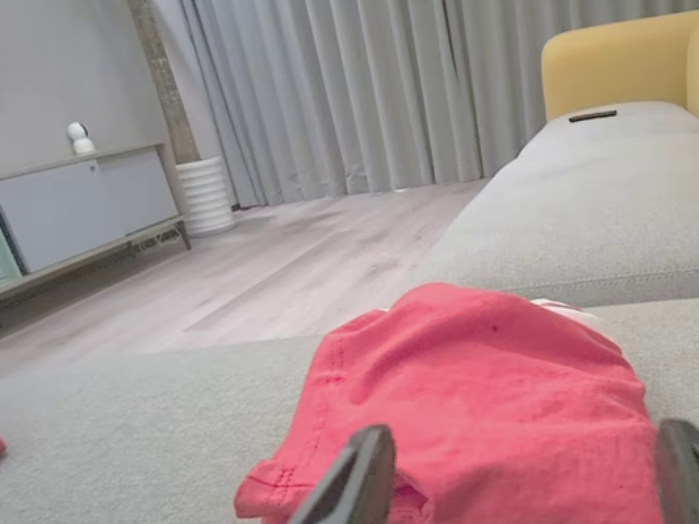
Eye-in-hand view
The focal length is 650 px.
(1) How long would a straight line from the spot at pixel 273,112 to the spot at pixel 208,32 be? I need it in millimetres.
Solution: 559
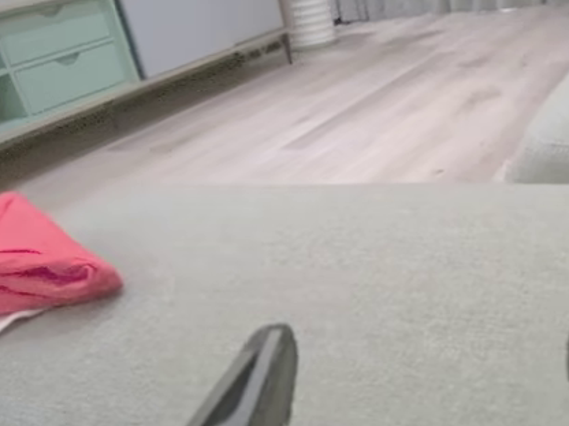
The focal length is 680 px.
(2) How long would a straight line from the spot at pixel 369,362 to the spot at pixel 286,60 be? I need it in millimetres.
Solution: 3364
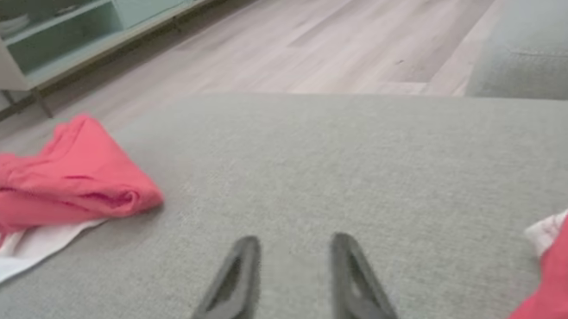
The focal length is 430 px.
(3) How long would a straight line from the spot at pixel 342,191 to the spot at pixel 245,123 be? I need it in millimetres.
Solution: 175
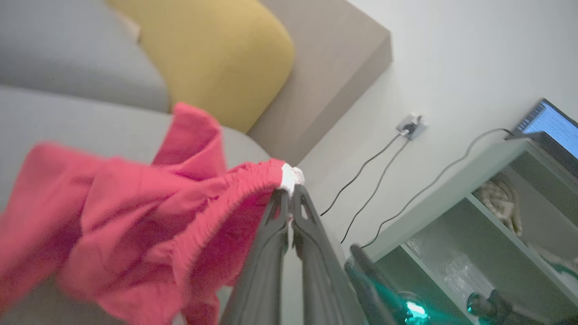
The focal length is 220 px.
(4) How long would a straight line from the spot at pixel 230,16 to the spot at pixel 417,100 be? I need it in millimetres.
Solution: 801
